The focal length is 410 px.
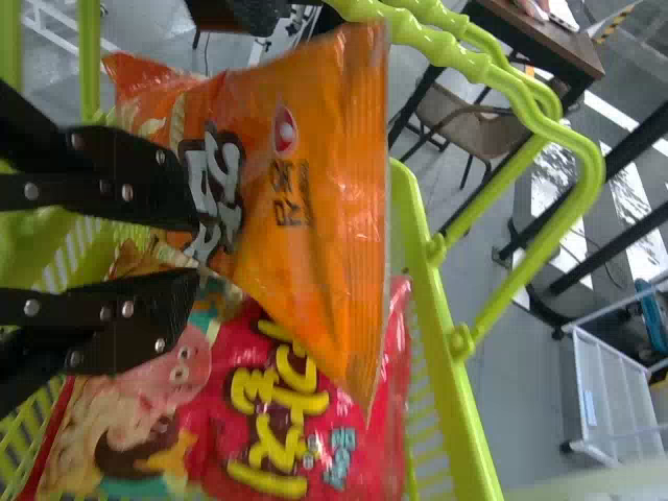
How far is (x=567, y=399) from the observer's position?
62.44 inches

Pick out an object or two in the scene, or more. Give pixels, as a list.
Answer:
- orange bag (313, 199)
- red snack bag (262, 407)

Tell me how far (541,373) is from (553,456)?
0.318m

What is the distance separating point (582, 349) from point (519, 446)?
57.4 centimetres

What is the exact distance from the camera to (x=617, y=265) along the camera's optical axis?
7.848ft

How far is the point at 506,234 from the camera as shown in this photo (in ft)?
6.939

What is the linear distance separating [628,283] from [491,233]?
94.8cm

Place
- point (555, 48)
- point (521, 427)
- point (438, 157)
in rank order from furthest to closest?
point (438, 157)
point (521, 427)
point (555, 48)

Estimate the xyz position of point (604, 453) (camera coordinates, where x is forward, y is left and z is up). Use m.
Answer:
(1.397, -0.913, -0.707)

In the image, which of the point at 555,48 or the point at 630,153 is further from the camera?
the point at 630,153

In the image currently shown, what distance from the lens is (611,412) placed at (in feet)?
5.022

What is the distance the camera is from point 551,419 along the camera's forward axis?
1493 millimetres

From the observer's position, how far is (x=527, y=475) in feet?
4.301

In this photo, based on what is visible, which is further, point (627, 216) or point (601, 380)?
point (627, 216)

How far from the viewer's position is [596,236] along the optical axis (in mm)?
2501

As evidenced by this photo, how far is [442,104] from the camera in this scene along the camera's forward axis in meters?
1.700

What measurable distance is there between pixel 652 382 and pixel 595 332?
283 mm

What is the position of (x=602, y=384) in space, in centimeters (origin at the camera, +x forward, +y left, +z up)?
(160.2, -103.8, -53.9)
